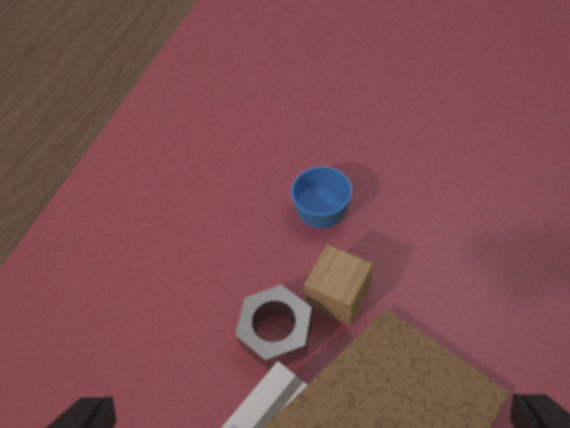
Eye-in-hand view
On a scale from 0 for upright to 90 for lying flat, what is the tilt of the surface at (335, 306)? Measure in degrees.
0

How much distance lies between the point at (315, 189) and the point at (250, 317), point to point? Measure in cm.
10.6

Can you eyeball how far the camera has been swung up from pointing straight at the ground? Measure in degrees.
34

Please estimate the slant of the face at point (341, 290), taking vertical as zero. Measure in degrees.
90

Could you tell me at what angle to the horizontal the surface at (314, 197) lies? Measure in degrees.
0

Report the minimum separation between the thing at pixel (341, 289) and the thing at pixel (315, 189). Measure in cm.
2.6

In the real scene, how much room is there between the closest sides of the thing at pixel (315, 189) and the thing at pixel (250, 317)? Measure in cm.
5.2

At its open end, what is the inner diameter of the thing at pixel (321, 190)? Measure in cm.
3.6

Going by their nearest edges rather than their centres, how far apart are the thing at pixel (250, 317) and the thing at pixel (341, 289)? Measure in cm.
0.5

